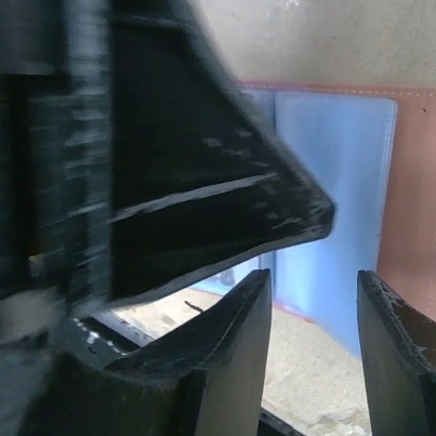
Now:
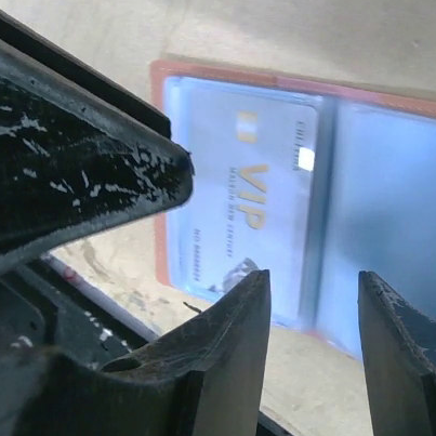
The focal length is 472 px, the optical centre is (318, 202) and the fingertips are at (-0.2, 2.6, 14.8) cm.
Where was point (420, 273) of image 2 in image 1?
[345, 226]
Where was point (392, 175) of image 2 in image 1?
[319, 148]
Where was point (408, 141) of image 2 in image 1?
[327, 117]
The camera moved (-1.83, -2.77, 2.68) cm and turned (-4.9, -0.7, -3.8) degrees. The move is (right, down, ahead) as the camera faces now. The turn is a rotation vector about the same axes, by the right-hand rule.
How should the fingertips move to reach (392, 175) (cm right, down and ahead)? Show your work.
Same point in image 1: (319, 148)
Lens distortion: small
Corrected for the turn = (319, 148) rotated by (4.9, 0.7, 3.8) degrees = (330, 107)
Parallax in y = 107 − 175 = -68 px
Pixels from centre = 107 − 202 = -95 px
Depth = (focal length × move down − pixels from centre × move ahead) ÷ parallax = (472 × (-2.77) − (-95) × 2.68) ÷ (-68) = (-1307.44 − (-254.6)) ÷ (-68) = -1052.84 ÷ (-68) = 15.5 cm
Right of the camera = (x − centre x) × depth ÷ focal length = (392 − 318) × 15.5 ÷ 472 = 2.4 cm
Down from the camera = (y − centre y) × depth ÷ focal length = (175 − 202) × 15.5 ÷ 472 = -0.9 cm
From the fingertips = (right, down, depth) − fingertips = (2.4, -0.9, 15.5) − (-0.2, 2.6, 14.8) = (2.6, -3.5, 0.7) cm
Would closing now pinch that exact spot? no
